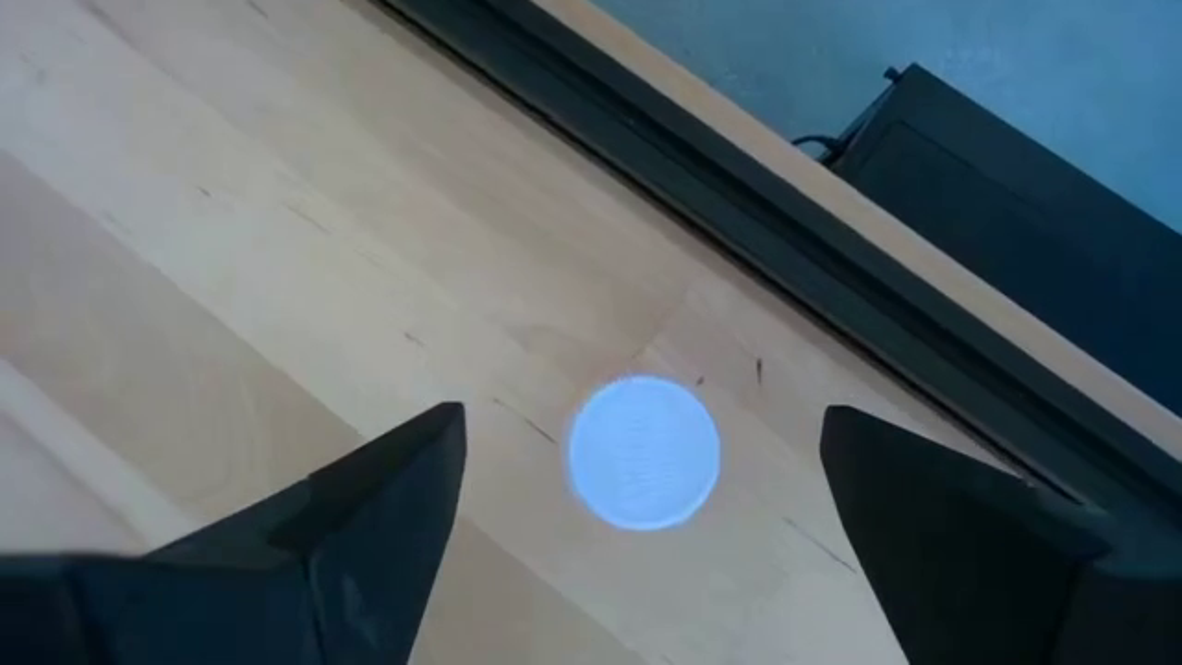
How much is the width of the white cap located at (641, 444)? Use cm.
about 2.6 centimeters

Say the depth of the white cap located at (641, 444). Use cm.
about 10.3 centimeters

